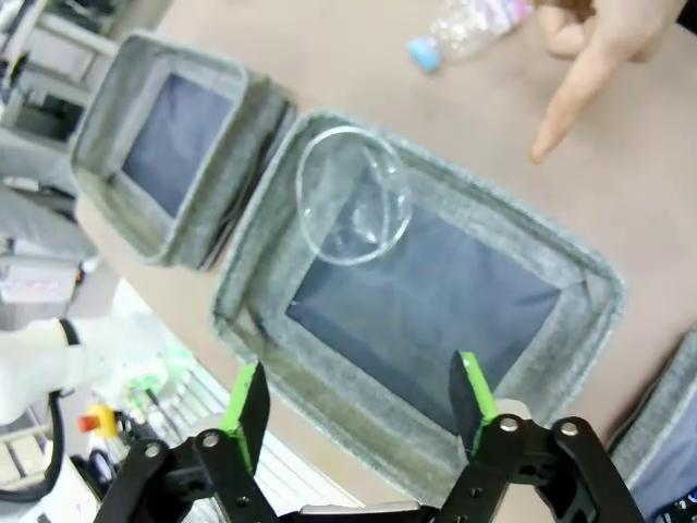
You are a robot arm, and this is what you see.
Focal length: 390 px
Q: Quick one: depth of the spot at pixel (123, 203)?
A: About 491 millimetres.
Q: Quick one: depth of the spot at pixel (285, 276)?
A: About 390 millimetres.
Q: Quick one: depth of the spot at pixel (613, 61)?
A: About 161 millimetres.
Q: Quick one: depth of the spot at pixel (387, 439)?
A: About 334 millimetres.
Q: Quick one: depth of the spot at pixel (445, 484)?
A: About 295 millimetres.
